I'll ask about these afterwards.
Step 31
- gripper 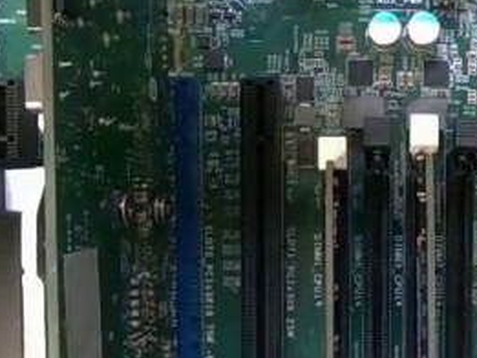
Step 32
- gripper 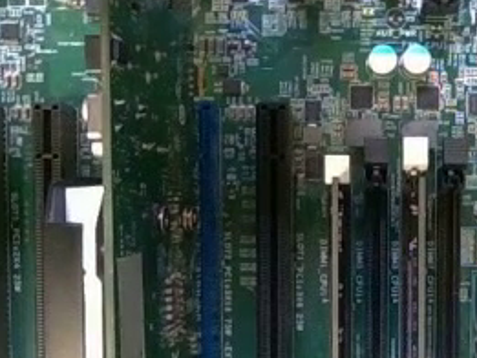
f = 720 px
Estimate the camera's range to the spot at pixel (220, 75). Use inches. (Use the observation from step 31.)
Around 7.3 inches.
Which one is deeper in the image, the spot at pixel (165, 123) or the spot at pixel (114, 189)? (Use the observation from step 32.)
My answer is the spot at pixel (165, 123).
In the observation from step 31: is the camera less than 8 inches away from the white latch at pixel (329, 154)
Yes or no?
yes
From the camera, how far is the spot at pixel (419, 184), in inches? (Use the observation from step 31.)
6.7 inches.
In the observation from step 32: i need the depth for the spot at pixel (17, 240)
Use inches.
I'd estimate 8.6 inches.
